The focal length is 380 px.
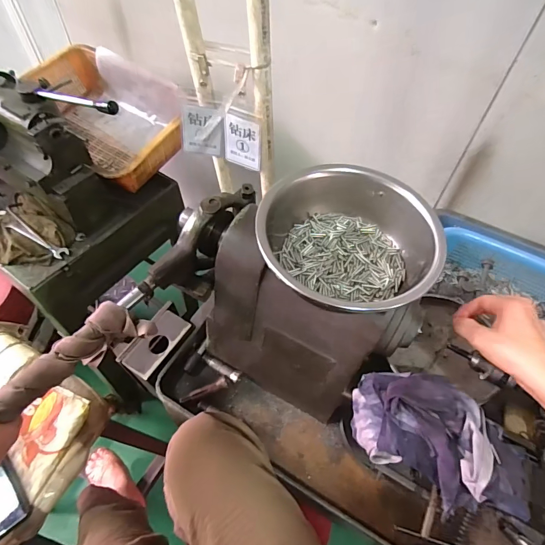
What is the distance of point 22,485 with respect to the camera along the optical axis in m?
0.531

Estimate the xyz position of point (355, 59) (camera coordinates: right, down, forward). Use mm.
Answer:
(153, -391, 700)

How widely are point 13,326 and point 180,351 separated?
349 millimetres

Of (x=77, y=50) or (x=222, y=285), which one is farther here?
(x=77, y=50)

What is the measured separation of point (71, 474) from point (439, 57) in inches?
34.27

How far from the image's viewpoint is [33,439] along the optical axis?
1.865ft

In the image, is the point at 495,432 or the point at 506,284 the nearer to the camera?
the point at 495,432

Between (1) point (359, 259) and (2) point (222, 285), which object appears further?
(2) point (222, 285)

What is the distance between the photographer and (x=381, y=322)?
408 mm

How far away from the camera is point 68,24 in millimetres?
1098

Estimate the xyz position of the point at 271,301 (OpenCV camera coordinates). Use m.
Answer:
(-0.002, 0.035, 0.461)

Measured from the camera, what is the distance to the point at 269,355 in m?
0.543

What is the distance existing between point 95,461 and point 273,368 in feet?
2.321

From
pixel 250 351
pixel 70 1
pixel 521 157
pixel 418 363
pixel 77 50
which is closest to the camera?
pixel 418 363

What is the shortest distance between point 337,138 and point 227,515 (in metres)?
0.695

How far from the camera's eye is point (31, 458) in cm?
55.6

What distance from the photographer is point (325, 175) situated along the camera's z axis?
1.293ft

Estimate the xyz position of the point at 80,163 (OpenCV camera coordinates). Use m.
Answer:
(-0.367, -0.208, 0.731)

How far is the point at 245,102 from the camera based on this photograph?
0.531m

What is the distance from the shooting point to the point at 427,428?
0.367 m

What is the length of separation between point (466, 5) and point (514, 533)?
2.467 ft

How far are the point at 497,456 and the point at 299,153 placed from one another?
2.235ft

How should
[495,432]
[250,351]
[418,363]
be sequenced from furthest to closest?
[250,351], [418,363], [495,432]
